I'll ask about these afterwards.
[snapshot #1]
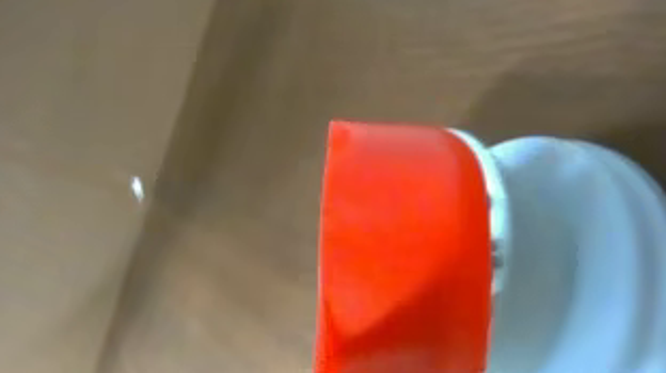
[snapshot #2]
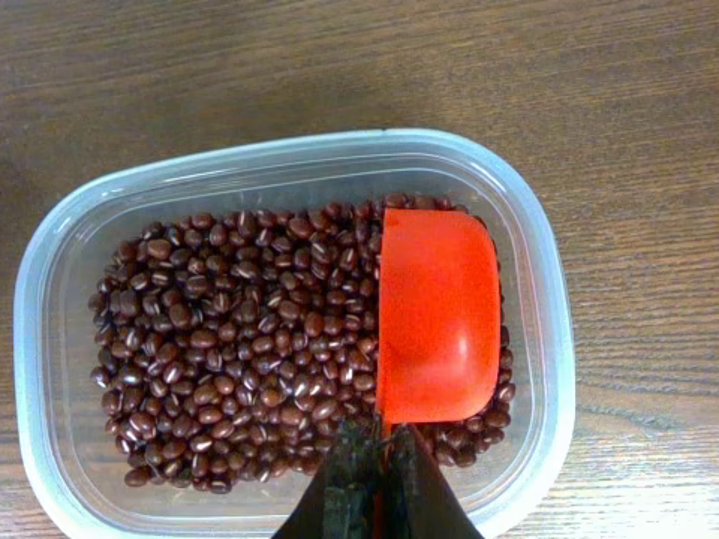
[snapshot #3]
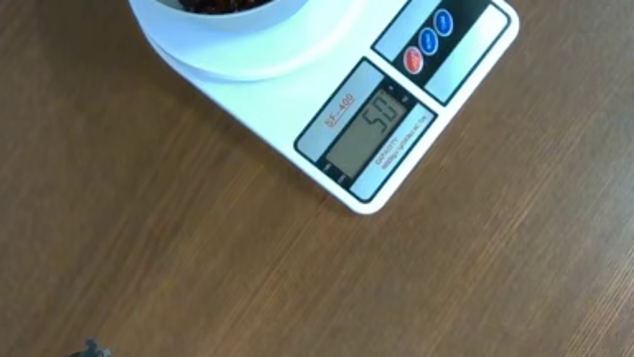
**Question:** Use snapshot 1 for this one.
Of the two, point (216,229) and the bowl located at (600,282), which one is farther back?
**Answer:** point (216,229)

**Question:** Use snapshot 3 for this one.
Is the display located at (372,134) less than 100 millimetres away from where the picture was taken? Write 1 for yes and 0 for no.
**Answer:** 0

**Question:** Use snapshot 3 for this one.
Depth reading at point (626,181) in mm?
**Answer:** 303

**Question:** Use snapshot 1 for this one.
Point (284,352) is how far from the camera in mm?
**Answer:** 542

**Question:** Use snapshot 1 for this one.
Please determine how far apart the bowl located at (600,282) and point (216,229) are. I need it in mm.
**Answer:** 557

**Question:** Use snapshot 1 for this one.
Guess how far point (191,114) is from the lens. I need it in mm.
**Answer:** 1003

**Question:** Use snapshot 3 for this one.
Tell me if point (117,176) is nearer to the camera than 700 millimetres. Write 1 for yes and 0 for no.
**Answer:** 1

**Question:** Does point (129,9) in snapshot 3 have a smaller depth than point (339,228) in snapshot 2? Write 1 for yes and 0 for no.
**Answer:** 0

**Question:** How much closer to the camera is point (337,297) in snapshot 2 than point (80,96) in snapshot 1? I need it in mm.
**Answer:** 842

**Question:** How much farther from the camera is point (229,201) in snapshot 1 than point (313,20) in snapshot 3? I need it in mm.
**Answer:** 452

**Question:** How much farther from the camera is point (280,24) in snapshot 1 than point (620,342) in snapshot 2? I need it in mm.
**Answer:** 590

